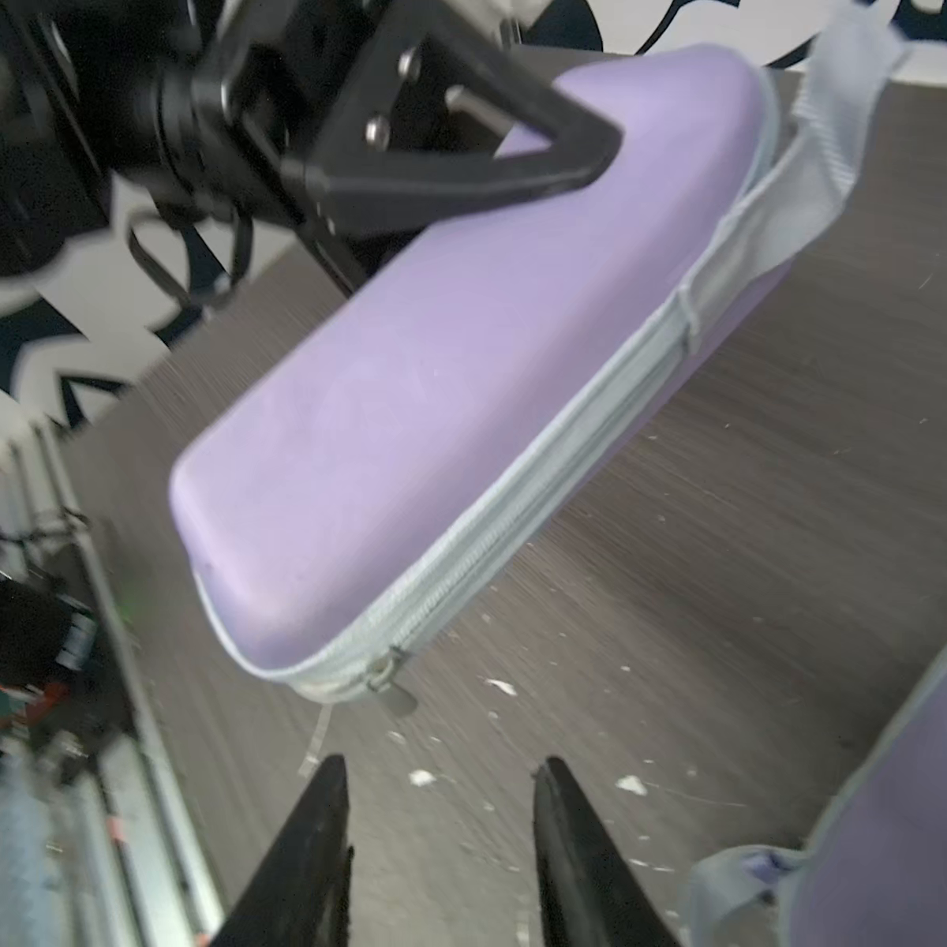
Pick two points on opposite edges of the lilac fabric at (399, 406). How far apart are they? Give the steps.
True size ~ 16.7 cm
Endpoints: (209, 596), (745, 63)
Apparent size = sqrt((745 - 209)**2 + (596 - 63)**2) = 756 px
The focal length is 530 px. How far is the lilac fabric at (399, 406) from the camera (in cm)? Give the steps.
Depth = focal length * true size / apparent size = 530 * 16.7 / 756 = 11.7 cm
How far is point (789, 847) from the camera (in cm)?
21.5
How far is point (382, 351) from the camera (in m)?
0.128
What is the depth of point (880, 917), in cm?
19.8
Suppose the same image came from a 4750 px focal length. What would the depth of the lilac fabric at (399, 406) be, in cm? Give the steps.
Depth = focal length * true size / apparent size = 4750 * 16.7 / 756 = 104.9 cm
